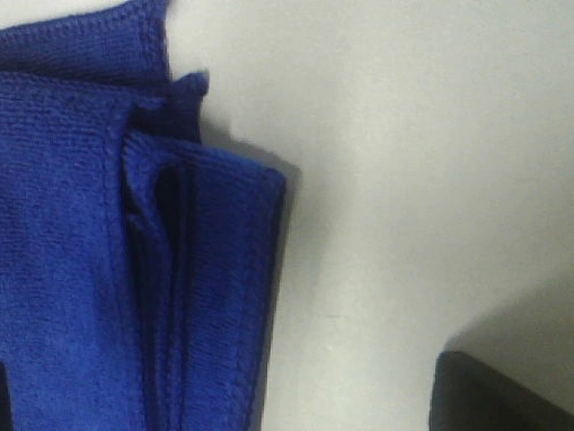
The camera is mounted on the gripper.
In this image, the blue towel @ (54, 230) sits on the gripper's left.
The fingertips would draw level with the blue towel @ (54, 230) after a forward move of 34 millimeters.
